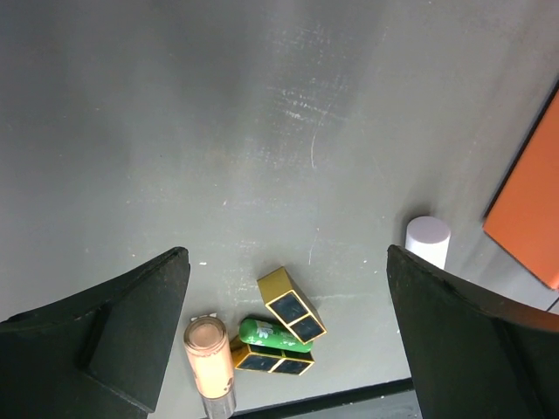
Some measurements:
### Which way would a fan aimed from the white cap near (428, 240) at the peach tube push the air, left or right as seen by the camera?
left

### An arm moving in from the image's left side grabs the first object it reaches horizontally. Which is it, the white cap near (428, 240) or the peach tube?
the peach tube

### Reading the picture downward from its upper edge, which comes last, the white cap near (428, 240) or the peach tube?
the peach tube

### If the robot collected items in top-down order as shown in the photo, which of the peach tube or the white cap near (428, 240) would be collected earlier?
the white cap

